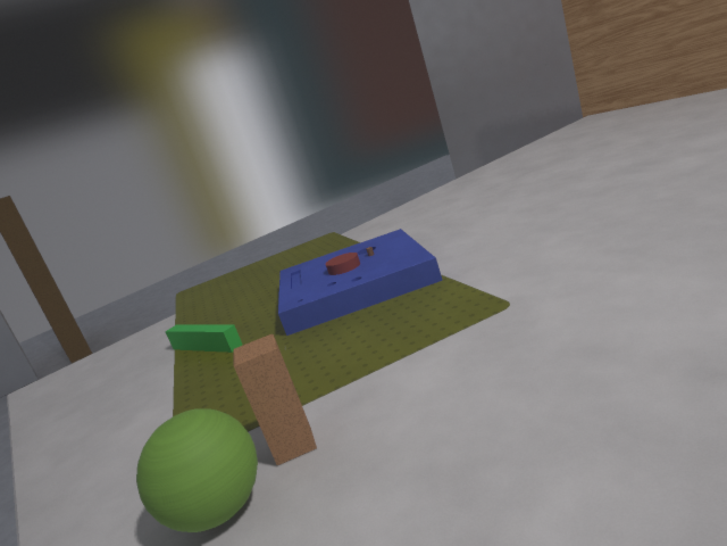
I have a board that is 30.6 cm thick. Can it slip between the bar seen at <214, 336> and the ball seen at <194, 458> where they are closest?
No.
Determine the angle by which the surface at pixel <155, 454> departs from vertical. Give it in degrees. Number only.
54
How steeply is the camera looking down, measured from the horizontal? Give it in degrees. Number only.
17
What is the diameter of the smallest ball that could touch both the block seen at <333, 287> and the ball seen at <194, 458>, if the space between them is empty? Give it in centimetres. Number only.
18.5
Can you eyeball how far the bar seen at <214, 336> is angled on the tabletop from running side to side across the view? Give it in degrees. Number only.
35
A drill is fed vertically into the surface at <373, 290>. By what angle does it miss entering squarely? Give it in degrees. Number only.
90
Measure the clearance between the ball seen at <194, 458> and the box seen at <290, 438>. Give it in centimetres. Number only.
0.9
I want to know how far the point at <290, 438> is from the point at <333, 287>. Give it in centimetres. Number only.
21.1
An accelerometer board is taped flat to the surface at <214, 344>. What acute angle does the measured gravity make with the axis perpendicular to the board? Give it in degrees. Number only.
90
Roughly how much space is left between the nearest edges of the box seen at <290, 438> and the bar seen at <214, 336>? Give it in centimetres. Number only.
17.8
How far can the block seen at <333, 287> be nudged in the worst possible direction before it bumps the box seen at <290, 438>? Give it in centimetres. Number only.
16.3
